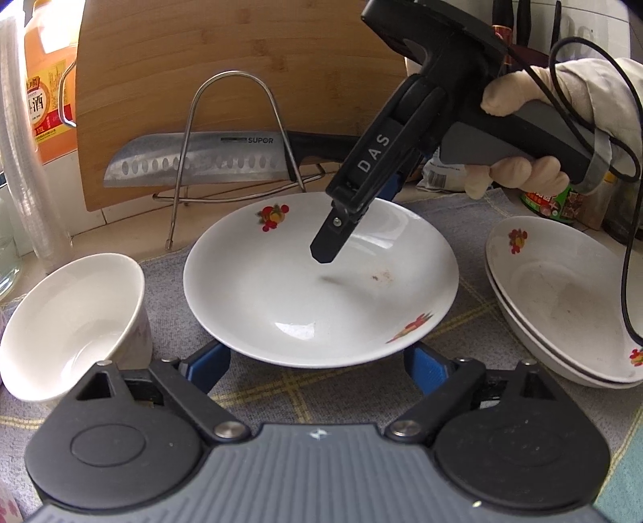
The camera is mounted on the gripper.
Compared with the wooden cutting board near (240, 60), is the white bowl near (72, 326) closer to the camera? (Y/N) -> Y.
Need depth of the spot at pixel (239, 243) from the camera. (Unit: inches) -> 7.9
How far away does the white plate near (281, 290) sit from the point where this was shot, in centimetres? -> 18.7
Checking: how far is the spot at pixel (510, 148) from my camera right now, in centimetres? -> 14.6
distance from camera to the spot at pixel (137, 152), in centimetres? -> 20.5
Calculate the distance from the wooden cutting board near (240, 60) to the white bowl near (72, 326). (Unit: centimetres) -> 25.7
